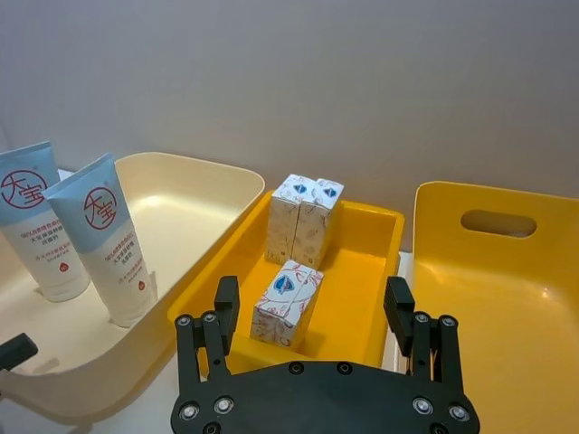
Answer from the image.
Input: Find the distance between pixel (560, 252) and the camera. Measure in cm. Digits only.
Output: 40.2
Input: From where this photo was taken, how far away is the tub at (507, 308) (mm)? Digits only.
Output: 405
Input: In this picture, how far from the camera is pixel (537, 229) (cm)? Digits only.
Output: 40.1
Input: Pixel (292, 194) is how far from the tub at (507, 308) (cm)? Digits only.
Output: 27.9
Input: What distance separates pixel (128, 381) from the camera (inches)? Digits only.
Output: 12.0
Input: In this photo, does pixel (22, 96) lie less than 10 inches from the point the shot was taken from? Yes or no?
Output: No.
